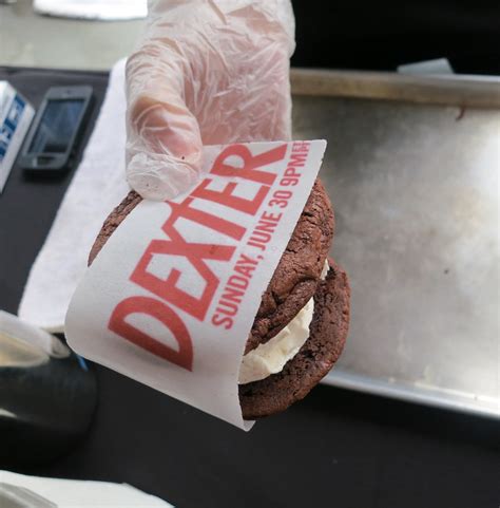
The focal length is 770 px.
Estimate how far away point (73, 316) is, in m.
0.274
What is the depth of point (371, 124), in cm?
43.2
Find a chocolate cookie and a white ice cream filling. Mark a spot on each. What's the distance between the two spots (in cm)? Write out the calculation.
Chocolate cookie: pixel (289, 266), depth: about 27.8 cm
White ice cream filling: pixel (279, 345), depth: about 30.2 cm
Offset across the image: about 3.2 cm
Depth offset = 30.2 - 27.8 = 2.4 cm
Straight-line distance = sqrt(offset across the image^2 + depth offset^2) = sqrt(3.2^2 + 2.4^2) = 4.0 cm
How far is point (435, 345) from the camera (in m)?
0.364
